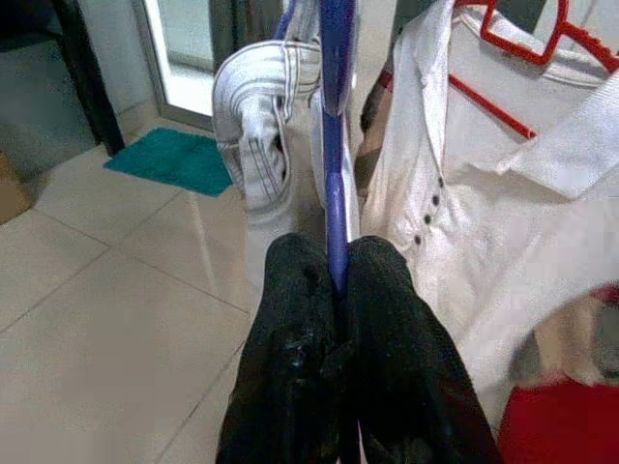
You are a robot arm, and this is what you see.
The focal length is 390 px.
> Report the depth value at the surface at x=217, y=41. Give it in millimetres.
1136 mm
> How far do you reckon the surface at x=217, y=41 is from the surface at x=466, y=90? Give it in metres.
0.997 m
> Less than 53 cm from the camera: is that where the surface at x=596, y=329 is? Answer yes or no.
yes
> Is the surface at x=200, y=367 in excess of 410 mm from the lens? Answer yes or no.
yes
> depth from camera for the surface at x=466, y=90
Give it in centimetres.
33.2 cm
